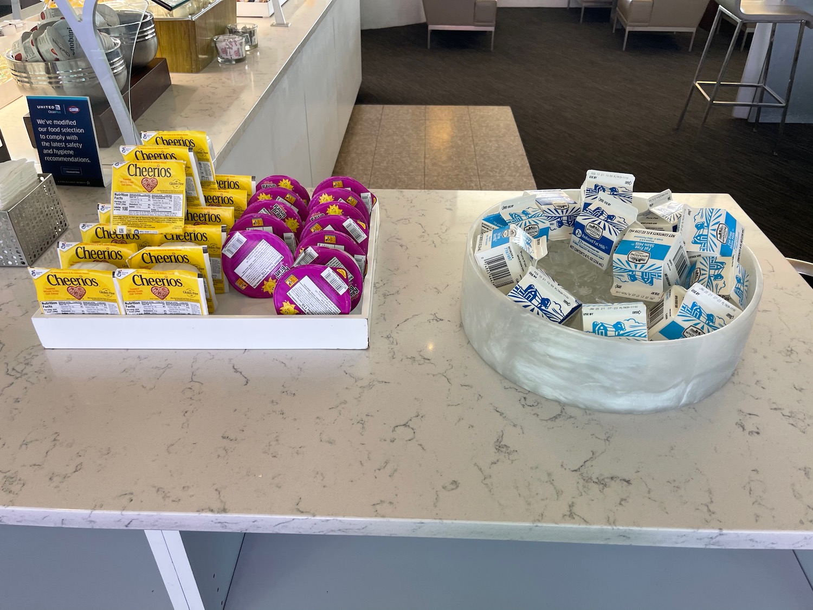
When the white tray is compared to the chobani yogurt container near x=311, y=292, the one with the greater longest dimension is the white tray.
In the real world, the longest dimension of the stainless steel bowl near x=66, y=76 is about 8.3 inches.
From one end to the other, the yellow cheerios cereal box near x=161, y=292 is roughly 4.2 inches.
